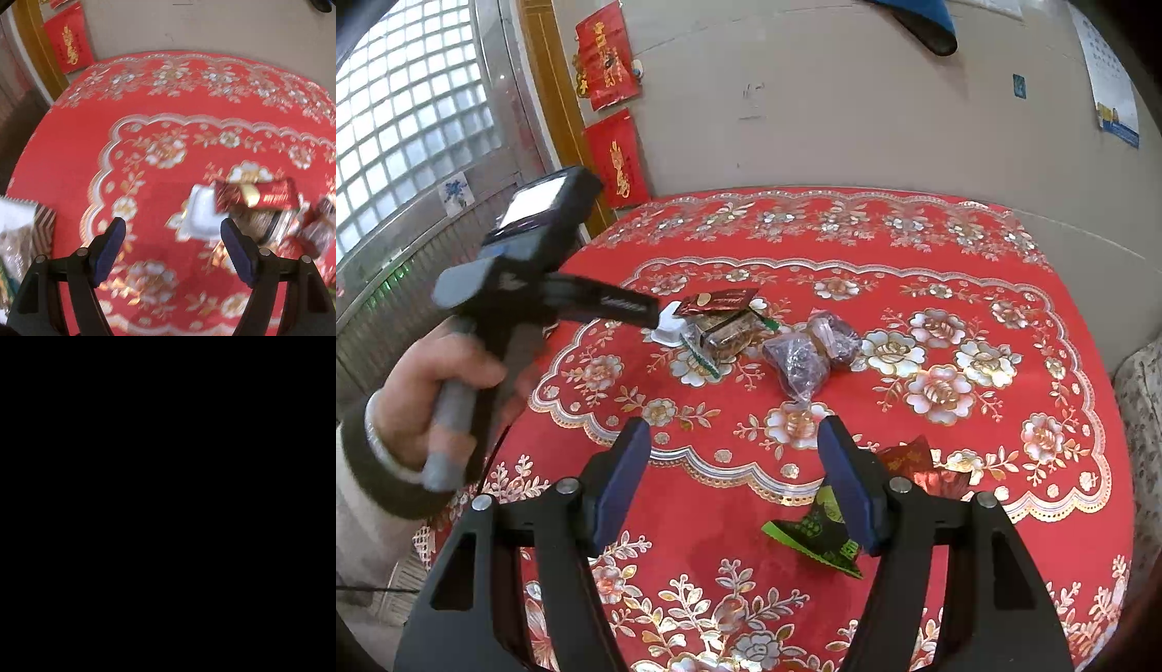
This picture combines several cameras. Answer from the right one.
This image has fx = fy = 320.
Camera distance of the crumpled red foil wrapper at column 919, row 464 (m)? It's roughly 0.144 m from the lens.
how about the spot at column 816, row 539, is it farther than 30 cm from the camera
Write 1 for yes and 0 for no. 0
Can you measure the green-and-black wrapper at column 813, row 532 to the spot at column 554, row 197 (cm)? roughly 24.2 cm
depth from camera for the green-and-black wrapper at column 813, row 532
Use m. Around 0.138 m.
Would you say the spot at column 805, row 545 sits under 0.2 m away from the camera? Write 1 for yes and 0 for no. 1
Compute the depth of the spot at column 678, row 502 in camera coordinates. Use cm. Roughly 19.1 cm.
